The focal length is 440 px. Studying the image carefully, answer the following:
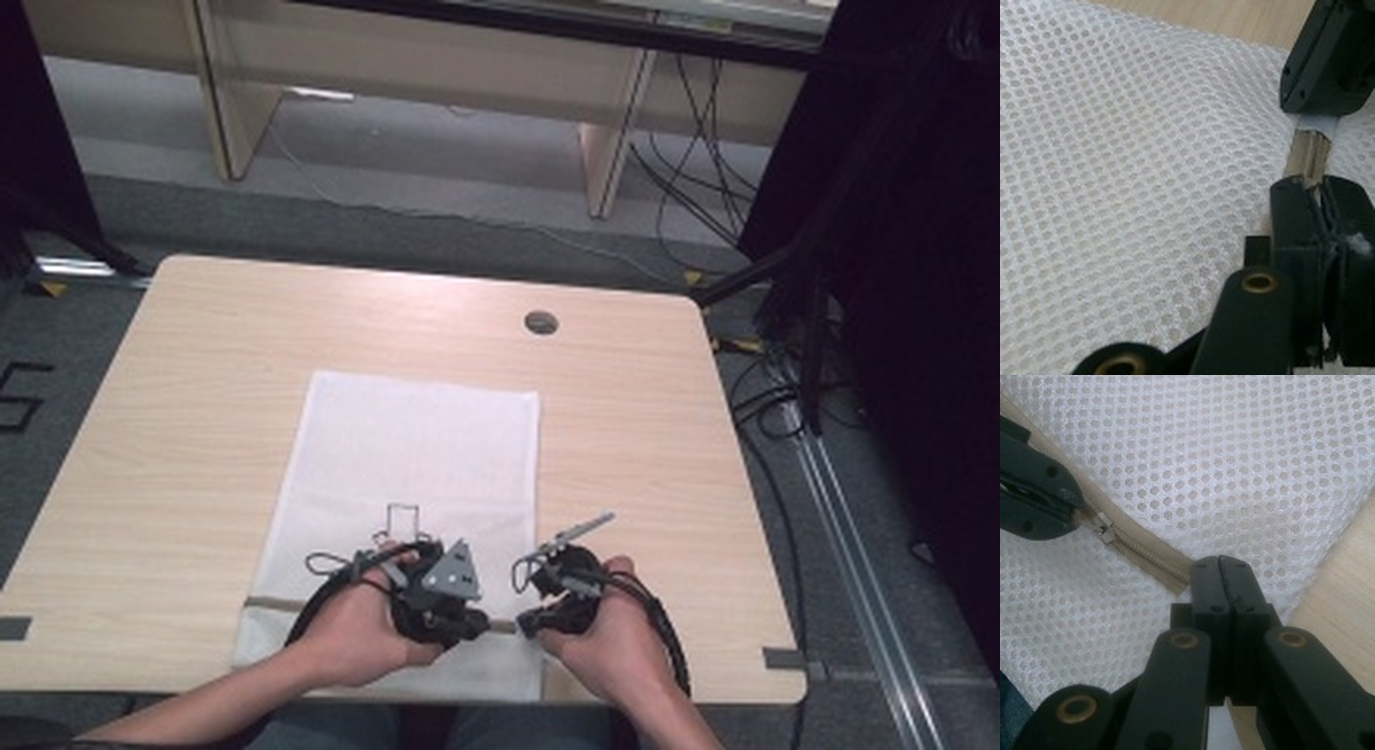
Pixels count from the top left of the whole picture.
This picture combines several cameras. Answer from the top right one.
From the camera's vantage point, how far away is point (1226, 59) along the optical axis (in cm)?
15.5

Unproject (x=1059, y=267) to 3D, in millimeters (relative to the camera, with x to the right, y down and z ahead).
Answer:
(-35, 22, 133)

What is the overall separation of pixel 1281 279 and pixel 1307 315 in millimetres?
11

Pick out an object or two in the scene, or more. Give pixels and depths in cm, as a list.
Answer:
- zipper (1309, 154): 13.4 cm

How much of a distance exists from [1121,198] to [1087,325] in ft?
0.121

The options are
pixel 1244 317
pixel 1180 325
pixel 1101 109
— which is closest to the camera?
pixel 1244 317

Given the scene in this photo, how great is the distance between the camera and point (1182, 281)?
0.410ft

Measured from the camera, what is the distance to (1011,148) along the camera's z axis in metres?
0.151

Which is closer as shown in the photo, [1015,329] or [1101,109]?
[1015,329]

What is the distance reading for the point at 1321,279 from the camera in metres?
0.076

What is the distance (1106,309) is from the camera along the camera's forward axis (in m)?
0.125

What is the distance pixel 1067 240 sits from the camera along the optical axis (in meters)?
0.136

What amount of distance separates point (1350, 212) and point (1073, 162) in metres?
0.094

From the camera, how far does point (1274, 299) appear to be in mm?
67

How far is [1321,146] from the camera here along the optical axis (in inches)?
5.31

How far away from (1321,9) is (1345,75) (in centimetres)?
2.0

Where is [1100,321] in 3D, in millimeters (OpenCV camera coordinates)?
(-22, 36, 124)

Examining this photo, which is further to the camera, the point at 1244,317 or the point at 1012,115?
the point at 1012,115
